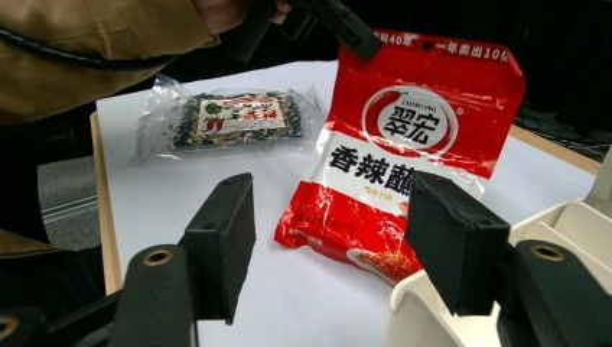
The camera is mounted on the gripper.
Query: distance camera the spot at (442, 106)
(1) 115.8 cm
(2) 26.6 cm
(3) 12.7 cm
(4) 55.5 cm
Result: 2
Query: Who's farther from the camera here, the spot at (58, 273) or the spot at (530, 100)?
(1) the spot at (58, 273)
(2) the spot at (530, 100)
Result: 2
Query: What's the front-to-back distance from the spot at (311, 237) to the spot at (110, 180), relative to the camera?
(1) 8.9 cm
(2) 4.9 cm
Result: 1
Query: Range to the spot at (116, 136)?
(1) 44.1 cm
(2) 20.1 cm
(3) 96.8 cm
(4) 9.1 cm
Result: 1
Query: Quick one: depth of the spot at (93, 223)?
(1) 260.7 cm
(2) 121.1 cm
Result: 2
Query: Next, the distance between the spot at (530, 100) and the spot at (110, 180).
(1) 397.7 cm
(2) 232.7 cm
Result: 2
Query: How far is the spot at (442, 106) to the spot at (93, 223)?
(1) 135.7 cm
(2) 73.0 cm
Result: 1
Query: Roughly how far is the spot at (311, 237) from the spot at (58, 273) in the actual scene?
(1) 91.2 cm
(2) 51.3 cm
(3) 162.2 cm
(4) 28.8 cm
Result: 4
